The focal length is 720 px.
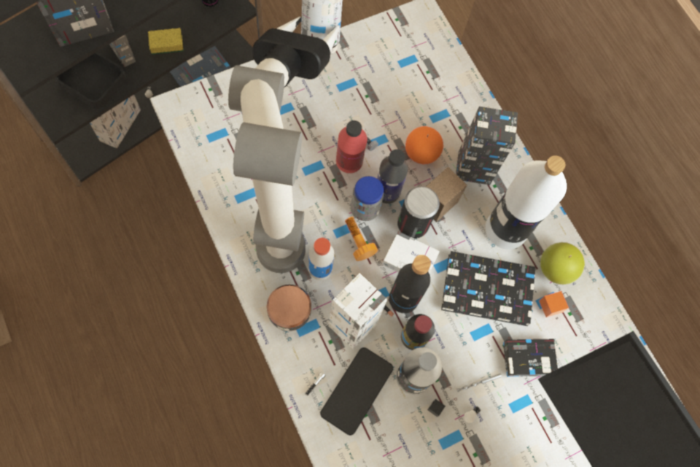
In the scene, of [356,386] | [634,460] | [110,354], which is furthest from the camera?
[110,354]

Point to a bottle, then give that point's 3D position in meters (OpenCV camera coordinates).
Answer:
[351,147], at (0.002, -0.167, 1.402)

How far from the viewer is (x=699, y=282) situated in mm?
1436

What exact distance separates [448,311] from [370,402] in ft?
0.77

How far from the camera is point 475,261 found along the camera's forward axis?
4.697 feet

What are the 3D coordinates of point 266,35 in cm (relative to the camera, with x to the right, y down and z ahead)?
(-15.2, -36.0, 130.9)

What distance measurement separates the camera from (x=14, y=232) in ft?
7.56

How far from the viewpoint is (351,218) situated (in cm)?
143.5

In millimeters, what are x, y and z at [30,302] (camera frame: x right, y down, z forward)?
(-990, 213, 2231)

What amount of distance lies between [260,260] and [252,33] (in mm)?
1455

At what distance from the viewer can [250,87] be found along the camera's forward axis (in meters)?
1.15

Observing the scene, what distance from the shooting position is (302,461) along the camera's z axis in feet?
6.96

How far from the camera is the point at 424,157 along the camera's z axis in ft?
4.82

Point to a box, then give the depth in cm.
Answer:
(356,311), 120.1 cm

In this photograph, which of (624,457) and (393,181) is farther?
(393,181)

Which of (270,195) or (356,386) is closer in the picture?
(270,195)

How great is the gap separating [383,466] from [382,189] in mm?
514

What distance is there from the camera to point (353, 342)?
1.33 m

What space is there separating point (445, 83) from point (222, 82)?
19.25 inches
